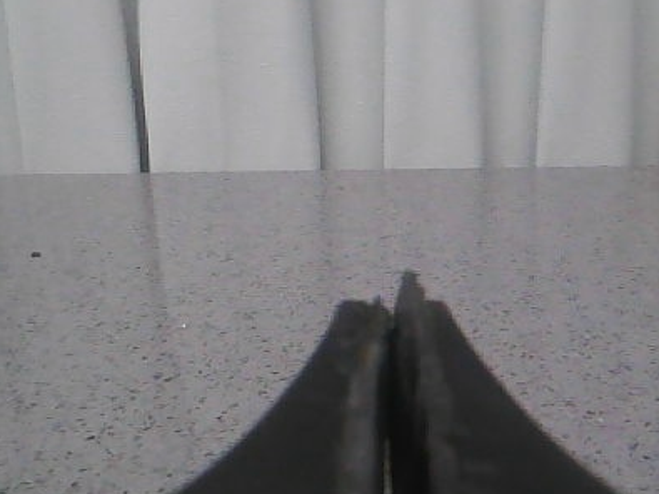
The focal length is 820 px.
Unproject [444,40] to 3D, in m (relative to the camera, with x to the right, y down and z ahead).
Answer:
(0.100, -0.180, 0.697)

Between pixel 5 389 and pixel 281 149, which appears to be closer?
pixel 5 389

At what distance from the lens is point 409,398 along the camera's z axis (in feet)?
0.324

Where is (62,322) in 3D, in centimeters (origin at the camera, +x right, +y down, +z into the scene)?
(-13.8, 3.9, 44.8)

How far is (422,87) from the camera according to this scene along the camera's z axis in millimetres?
711

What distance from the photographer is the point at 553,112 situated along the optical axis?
709 mm

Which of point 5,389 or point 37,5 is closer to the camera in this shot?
point 5,389

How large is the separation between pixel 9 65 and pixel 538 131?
1.551ft

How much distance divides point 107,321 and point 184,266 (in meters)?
0.084

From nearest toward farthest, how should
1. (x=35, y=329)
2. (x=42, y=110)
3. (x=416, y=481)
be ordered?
(x=416, y=481)
(x=35, y=329)
(x=42, y=110)

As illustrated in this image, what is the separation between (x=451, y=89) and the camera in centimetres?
71.0

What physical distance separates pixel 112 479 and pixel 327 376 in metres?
0.239

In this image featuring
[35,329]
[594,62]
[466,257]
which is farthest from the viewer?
[594,62]

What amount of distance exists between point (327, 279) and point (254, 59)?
0.975ft

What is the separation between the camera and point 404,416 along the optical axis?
0.327ft

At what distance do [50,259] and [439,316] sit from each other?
1.553 ft

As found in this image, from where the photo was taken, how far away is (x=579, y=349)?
38.3 cm

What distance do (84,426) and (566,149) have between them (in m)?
0.509

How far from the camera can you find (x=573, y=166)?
0.720 m

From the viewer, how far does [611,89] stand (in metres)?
0.701

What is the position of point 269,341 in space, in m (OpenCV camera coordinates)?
(-0.029, 0.046, 0.411)

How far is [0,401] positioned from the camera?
37.2 cm

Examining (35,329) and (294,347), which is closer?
(294,347)
